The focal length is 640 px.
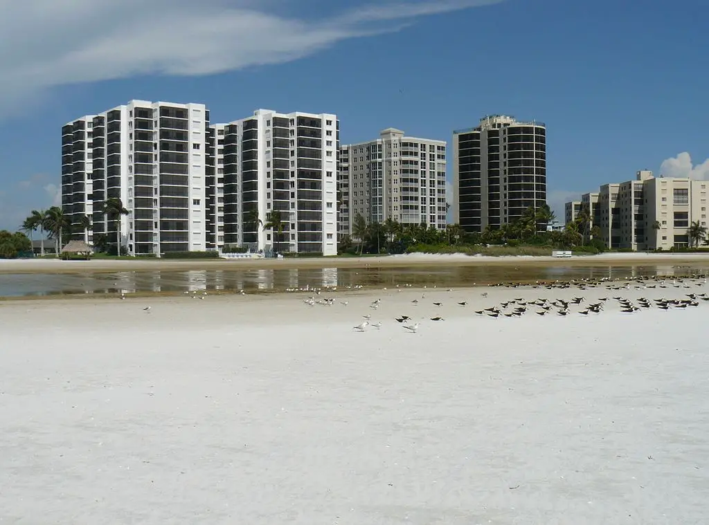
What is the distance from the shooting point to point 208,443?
20.5ft

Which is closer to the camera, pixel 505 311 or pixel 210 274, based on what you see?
pixel 505 311

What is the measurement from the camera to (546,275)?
156 ft

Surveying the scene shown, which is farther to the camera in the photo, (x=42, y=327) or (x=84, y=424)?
(x=42, y=327)

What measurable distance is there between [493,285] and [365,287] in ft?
23.0

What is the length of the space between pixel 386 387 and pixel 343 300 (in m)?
16.0

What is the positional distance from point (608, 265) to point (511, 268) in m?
15.3

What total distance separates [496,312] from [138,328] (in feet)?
31.6

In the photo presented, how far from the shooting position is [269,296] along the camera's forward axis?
2755 centimetres

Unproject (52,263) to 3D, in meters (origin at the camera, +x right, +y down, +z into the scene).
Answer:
(-36.06, 0.17, 76.00)

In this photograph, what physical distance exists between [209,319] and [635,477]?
1438 cm

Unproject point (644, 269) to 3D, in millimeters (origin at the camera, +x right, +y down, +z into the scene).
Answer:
(27670, 661, 60688)

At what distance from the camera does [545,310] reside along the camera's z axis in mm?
18781

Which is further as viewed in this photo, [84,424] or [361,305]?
[361,305]

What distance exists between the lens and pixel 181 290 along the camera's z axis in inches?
1264

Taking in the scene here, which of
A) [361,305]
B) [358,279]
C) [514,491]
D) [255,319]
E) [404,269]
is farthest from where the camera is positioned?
[404,269]

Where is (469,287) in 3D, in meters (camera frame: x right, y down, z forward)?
(6.04, 1.31, 33.28)

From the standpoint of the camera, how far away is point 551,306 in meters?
20.6

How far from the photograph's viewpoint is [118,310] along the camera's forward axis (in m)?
20.8

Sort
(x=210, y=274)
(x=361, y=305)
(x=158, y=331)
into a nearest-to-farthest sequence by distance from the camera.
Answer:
1. (x=158, y=331)
2. (x=361, y=305)
3. (x=210, y=274)

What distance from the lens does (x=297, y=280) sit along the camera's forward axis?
41875 millimetres

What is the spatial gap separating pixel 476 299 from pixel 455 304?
2.46 m

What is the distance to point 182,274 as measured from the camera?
51625 mm
